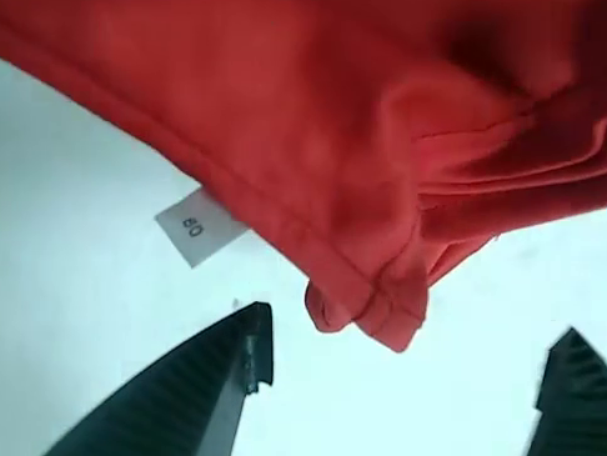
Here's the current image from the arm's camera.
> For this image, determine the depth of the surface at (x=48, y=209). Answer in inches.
7.4 inches
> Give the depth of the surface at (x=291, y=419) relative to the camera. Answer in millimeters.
221 millimeters
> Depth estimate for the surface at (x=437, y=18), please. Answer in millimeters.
159 millimeters
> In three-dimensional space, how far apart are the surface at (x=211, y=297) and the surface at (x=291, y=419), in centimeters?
6.2 centimeters
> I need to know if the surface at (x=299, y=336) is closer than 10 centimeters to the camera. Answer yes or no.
No
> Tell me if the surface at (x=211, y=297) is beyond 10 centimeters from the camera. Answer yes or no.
Yes
